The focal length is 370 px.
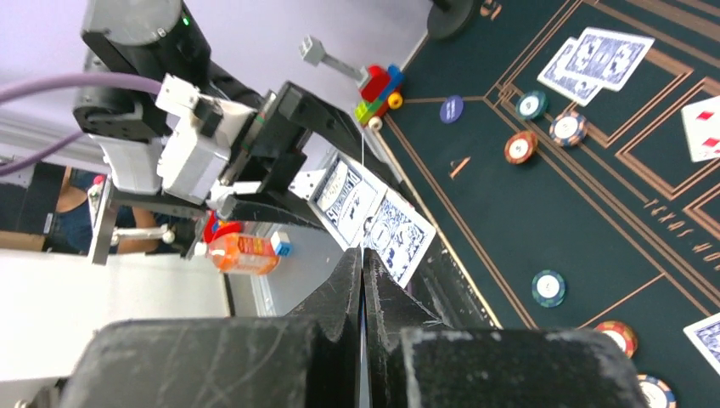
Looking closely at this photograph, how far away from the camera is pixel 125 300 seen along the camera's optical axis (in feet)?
8.27

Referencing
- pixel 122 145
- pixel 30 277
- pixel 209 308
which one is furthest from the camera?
pixel 209 308

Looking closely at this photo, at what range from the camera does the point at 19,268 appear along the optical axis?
2.30 m

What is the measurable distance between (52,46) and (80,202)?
125.8 centimetres

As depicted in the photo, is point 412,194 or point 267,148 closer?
point 267,148

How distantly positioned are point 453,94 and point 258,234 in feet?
2.43

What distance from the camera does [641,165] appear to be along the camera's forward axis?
410mm

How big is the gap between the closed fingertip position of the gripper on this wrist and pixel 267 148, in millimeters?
175

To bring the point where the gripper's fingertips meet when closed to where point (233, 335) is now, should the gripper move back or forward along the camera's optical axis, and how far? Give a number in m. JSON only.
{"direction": "back", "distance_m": 0.114}

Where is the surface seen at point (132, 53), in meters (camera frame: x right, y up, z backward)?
(-0.157, 0.104, -0.243)

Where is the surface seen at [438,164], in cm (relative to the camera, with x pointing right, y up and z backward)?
(12.3, 7.6, -63.5)

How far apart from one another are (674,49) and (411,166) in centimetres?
39.4

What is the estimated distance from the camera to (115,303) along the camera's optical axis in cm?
247.0

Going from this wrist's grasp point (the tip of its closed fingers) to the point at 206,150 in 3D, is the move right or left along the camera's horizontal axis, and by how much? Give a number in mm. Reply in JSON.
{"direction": "left", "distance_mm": 92}

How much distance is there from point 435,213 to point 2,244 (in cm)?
300.2

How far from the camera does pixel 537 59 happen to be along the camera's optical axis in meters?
0.53

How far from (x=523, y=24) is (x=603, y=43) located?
0.13 m

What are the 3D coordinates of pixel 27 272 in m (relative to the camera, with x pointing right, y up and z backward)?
(-2.147, -0.401, -2.305)

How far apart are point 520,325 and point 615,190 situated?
0.20m

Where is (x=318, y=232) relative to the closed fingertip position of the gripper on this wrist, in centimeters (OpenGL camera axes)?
(-11.0, -2.9, -71.5)

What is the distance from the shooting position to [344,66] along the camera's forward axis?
0.65m

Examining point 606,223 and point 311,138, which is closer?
point 606,223

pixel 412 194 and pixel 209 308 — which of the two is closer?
pixel 412 194

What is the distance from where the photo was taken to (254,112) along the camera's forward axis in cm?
26.7

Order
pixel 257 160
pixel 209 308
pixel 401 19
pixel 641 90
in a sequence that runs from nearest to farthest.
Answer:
pixel 257 160 < pixel 641 90 < pixel 401 19 < pixel 209 308

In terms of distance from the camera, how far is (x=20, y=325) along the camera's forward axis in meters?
2.10

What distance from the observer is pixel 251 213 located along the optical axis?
0.30 m
